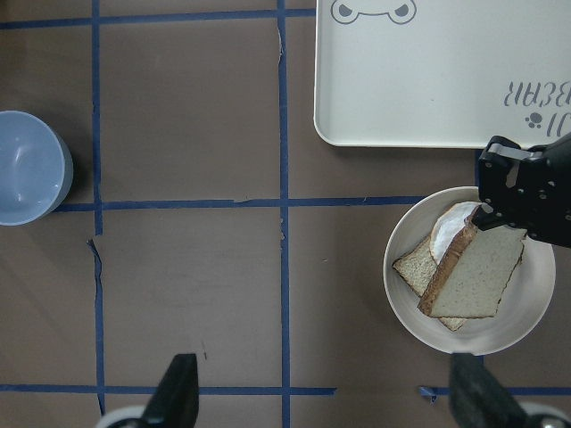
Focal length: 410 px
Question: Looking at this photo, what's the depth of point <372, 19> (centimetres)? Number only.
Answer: 51.4

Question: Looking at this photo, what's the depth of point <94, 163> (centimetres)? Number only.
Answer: 53.4

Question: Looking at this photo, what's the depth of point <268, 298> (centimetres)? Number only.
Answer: 52.4

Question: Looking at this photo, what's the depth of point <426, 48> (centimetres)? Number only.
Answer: 51.1

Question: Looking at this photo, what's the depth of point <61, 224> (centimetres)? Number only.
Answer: 53.7

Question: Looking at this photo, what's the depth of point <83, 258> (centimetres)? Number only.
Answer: 53.6

